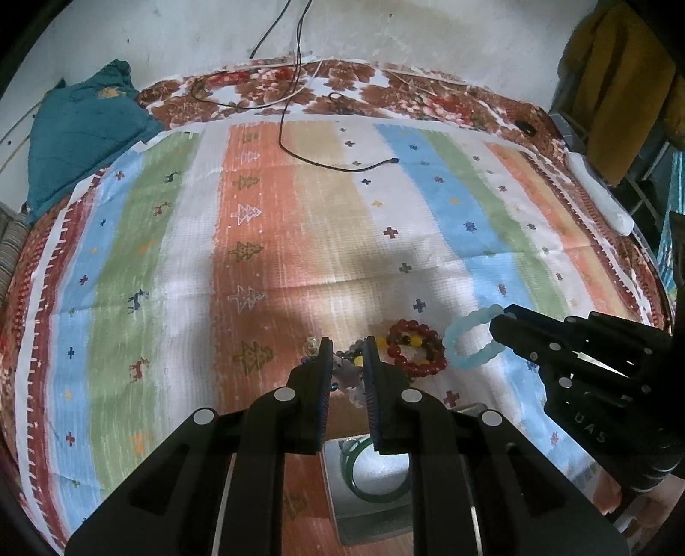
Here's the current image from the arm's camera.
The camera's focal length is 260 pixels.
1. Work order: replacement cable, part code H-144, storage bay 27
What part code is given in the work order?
H-144
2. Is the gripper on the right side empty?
No, it is holding a pale blue beaded bracelet.
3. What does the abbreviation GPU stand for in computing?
Graphics processing unit
4. For this image, determine the depth of the striped cloth located at <266, 240>. Use centimeters.
31.3 centimeters
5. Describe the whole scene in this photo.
A colourful striped cloth with small printed figures is spread over a red and white floral cloth, with a pale wall behind. Beaded bracelets and a shallow metallic container holding a dark green ring are near the bottom, and a black gripper reaches in from the lower edge while another on the right holds a pale blue beaded bracelet. A teal cushion-like item sits at the upper left, and brown fabric hangs at the upper right.
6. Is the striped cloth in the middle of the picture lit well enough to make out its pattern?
Yes, it is lit well enough for the stripes and small printed figures to be seen.
